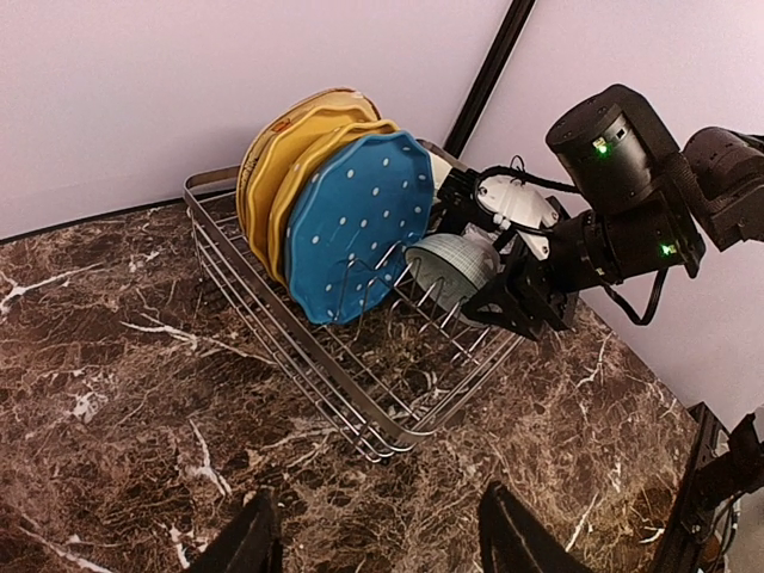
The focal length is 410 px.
The sideways direction that takes the gripper away from the dish rack at (x=388, y=376) is left.
Given the location of the blue dotted plate at (x=364, y=203), the move that brings the dish rack at (x=388, y=376) there in camera terms is 23 mm to the left, 168 mm up and 31 mm back.
Side of the yellow plate at (x=336, y=140) the gripper is on (as seen in the image): right
